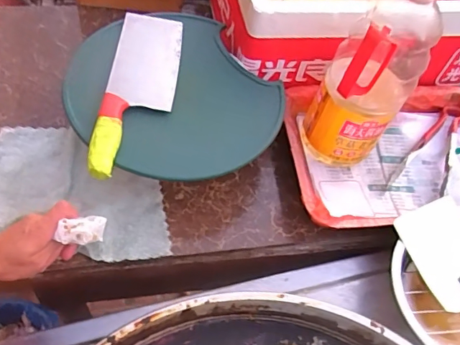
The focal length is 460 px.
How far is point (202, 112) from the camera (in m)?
0.62
